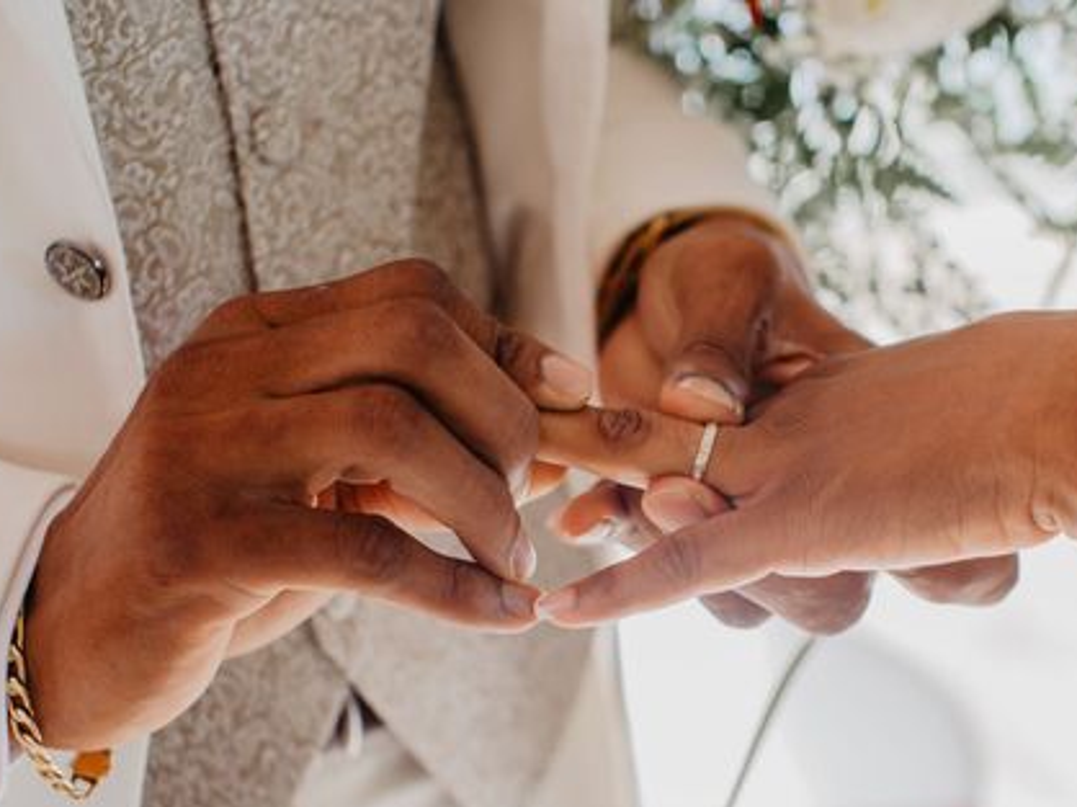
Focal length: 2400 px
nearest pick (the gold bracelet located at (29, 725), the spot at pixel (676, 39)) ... gold bracelet located at (29, 725)
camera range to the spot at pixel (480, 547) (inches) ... 23.2
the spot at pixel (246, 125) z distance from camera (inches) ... 25.8
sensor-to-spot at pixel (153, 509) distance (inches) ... 22.0
